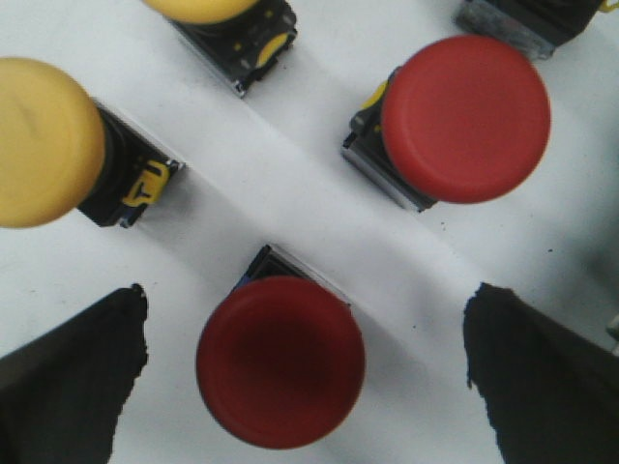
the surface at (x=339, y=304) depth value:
11.0 centimeters
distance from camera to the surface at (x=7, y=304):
17.7 centimeters
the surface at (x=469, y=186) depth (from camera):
10.7 centimeters
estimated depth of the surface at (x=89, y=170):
10.8 centimeters
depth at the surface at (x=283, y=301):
10.7 centimeters
